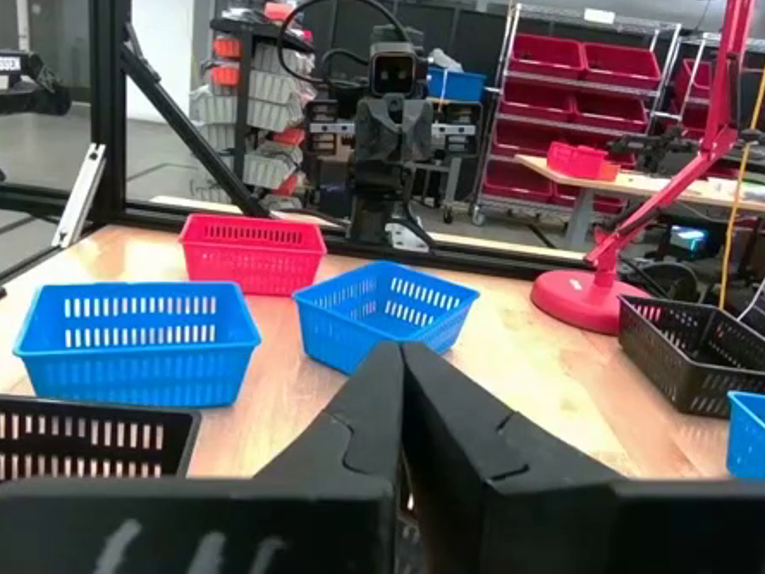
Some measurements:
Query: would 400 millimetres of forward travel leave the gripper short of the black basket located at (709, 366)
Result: No
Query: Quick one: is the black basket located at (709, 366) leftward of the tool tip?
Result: No
